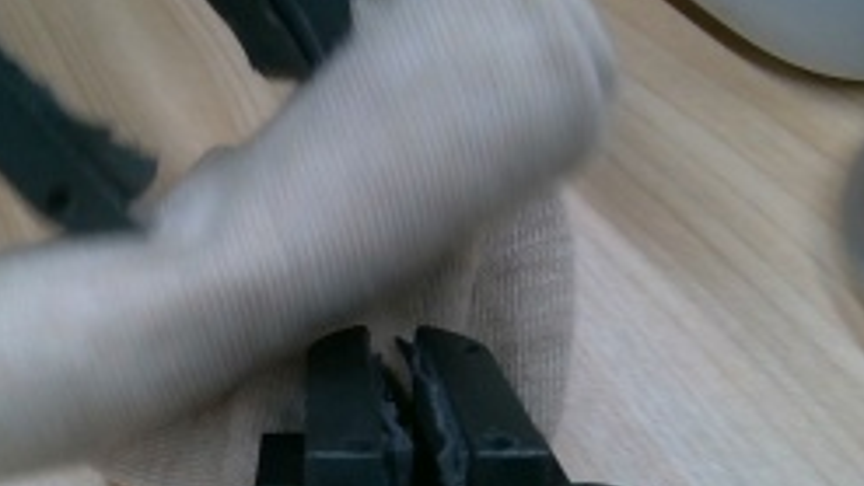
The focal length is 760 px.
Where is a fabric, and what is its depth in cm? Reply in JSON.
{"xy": [99, 347], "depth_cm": 7.6}
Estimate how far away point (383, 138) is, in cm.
7.9
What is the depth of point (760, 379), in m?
0.119
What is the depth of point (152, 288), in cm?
7.8
